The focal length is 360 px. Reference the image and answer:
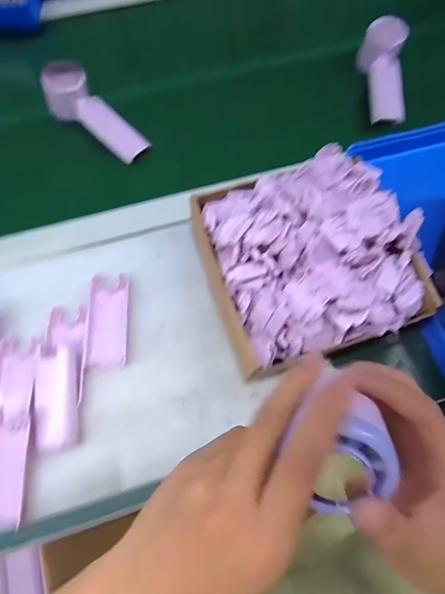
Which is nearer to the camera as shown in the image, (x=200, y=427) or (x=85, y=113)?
(x=200, y=427)

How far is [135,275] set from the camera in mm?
413

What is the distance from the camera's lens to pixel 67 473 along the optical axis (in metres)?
0.34

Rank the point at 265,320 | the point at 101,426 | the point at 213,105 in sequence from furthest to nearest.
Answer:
the point at 213,105
the point at 101,426
the point at 265,320

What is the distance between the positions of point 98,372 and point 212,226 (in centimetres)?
19.4

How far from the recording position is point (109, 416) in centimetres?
37.2

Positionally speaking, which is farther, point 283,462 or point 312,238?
point 312,238

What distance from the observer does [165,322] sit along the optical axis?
0.40 m

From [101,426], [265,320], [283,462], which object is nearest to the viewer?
[283,462]

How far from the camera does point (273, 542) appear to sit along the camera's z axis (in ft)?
0.51

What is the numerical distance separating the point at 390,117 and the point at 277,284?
1.152 feet

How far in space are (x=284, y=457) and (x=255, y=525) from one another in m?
0.03

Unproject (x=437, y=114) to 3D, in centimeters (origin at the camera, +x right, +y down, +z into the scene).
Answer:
(87.8, -74.4, 146.5)

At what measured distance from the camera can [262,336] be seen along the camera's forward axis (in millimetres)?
334

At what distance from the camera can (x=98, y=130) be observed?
1.575ft

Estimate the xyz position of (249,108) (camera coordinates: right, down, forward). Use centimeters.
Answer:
(5.4, -38.6, 73.5)

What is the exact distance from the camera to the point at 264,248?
0.33 meters

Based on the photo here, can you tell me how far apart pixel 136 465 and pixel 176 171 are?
689 millimetres

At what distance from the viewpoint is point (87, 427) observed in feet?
1.19

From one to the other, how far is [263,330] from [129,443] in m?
0.18

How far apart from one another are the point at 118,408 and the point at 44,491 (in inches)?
3.79

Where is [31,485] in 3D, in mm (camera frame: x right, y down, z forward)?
(-180, 177, 337)
